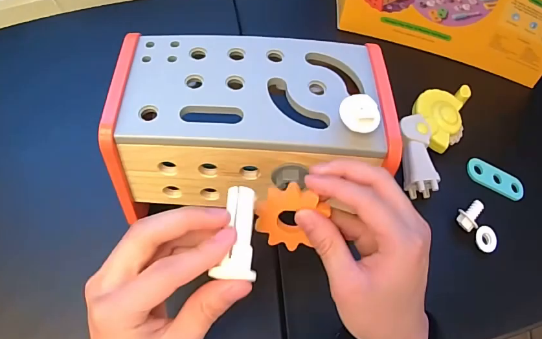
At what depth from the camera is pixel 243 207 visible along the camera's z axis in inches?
9.33

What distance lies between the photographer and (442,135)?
500 mm

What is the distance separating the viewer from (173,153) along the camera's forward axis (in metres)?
0.328

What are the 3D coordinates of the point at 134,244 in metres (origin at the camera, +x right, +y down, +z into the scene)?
(-0.076, 0.042, 0.213)

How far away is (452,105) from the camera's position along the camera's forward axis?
0.518 meters

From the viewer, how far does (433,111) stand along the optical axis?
50.9 cm

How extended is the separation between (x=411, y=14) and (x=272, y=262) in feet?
1.423

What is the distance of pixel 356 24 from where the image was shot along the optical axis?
0.602 m

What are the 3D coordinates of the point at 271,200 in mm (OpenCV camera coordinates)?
(1, 21, 276)

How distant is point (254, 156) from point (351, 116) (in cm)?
8.7

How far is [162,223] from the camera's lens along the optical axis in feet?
0.704

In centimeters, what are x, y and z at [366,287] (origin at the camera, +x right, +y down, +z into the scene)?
(6.5, 7.4, 24.6)

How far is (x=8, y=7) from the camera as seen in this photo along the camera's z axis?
1174 mm

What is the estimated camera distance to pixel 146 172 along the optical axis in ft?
1.126
